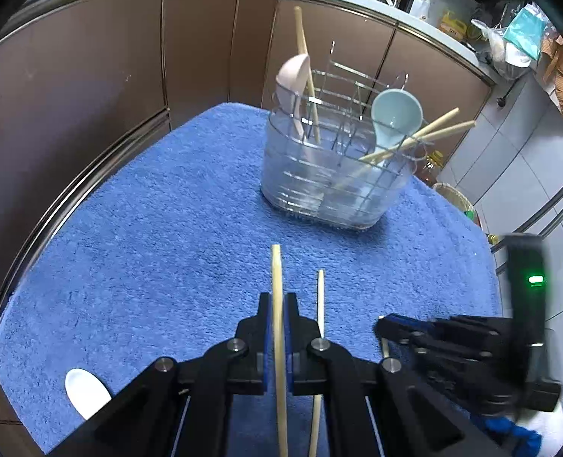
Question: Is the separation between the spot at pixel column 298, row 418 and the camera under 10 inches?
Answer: yes

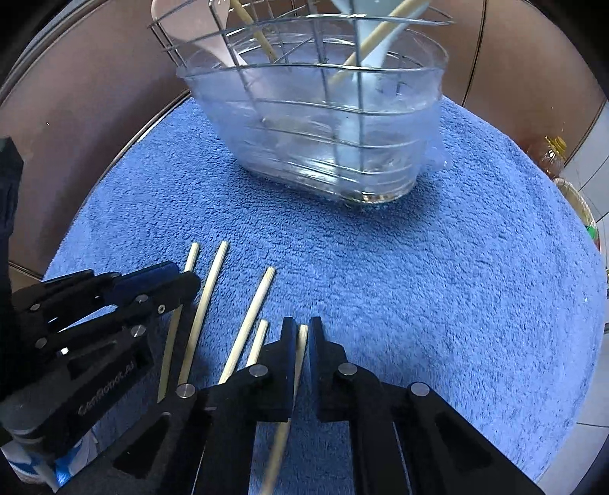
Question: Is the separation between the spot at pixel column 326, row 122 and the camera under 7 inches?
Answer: yes

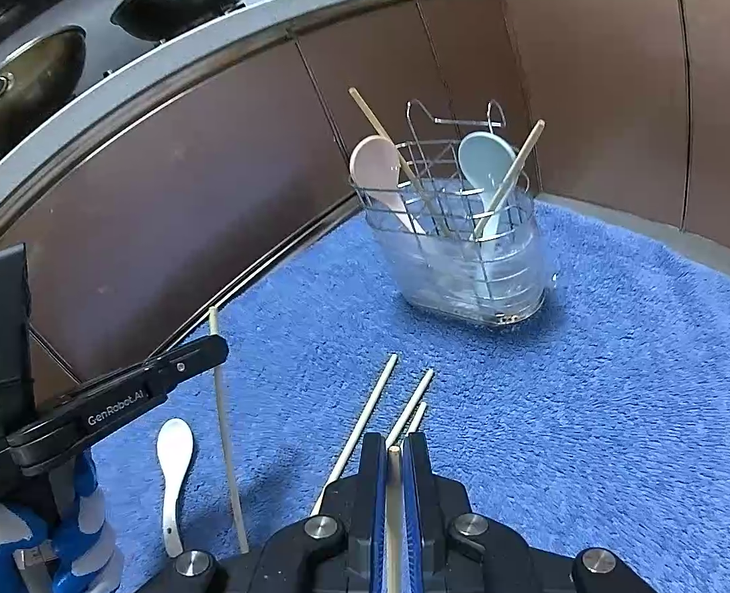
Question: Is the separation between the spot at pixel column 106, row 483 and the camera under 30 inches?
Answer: yes

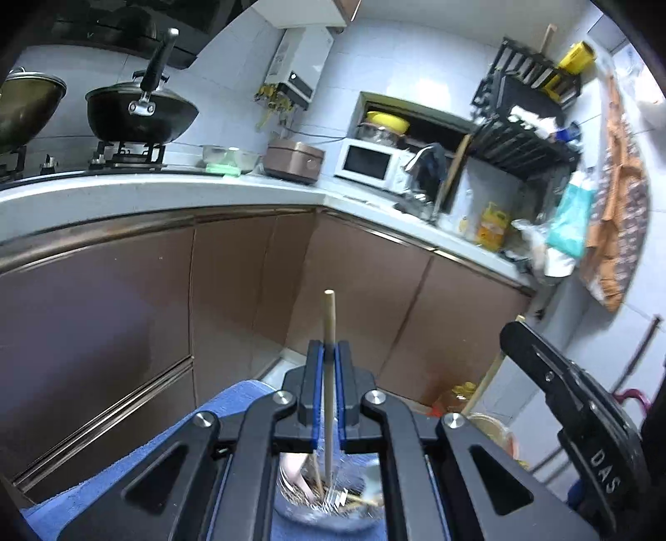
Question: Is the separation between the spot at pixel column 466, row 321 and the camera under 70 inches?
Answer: yes

